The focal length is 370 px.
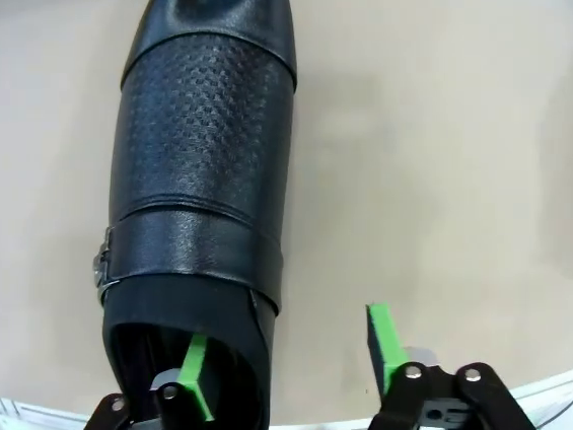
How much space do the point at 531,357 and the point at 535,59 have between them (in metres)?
0.230

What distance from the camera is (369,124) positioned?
192mm

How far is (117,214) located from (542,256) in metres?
0.262

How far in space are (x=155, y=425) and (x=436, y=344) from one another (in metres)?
0.200

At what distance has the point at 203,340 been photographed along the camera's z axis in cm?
11.5

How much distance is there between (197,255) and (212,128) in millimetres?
46

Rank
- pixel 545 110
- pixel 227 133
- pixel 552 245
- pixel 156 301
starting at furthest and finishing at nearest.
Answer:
pixel 552 245 > pixel 545 110 > pixel 227 133 > pixel 156 301

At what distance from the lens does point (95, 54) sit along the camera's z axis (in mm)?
175

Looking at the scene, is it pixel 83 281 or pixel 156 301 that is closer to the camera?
pixel 156 301

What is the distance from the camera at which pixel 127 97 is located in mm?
140

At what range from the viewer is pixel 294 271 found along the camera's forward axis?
0.211 meters

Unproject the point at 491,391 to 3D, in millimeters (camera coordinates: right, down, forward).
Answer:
(59, 50, 86)

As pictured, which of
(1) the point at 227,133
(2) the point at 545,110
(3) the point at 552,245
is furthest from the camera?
(3) the point at 552,245

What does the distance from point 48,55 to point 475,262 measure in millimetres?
294

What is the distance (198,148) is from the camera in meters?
0.127

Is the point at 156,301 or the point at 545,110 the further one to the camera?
the point at 545,110

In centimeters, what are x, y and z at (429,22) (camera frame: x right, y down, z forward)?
(8.0, -10.9, 17.8)

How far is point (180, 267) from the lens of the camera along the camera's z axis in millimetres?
116

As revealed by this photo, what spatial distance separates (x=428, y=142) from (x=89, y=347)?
0.837ft

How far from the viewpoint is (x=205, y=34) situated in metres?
0.134

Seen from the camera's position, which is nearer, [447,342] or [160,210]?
[160,210]

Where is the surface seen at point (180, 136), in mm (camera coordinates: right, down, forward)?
(-38, -28, 127)

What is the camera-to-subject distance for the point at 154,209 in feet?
0.401
